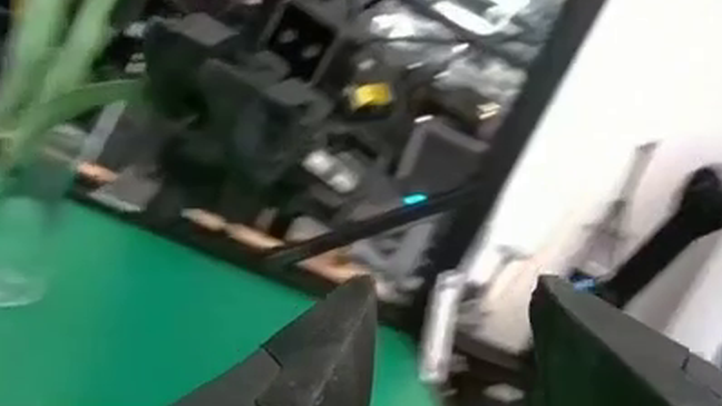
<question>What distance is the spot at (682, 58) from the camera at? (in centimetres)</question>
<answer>300.8 cm</answer>
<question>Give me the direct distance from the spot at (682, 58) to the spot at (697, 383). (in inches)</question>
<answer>136.6 in</answer>
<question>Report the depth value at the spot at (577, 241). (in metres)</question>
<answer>3.489 m</answer>
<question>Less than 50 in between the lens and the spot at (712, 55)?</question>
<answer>no</answer>
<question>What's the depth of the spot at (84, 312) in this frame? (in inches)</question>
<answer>20.3 in</answer>
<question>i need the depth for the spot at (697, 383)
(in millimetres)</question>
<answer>64 mm</answer>
